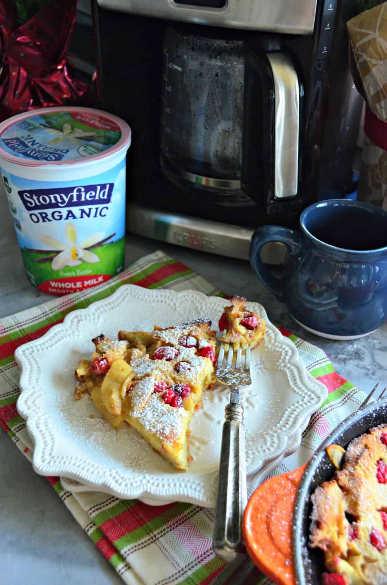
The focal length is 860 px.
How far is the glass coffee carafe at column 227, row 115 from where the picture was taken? Around 30.3 inches.
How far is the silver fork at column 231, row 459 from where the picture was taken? Around 24.3 inches.
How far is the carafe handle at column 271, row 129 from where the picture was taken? Around 28.1 inches.
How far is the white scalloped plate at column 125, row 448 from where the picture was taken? Around 26.1 inches.
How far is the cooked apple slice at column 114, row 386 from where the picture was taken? Around 26.7 inches.
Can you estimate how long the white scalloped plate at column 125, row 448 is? Around 9.6 inches.
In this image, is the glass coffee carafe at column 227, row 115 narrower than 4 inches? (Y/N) N.
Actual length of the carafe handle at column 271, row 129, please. Around 5.2 inches.
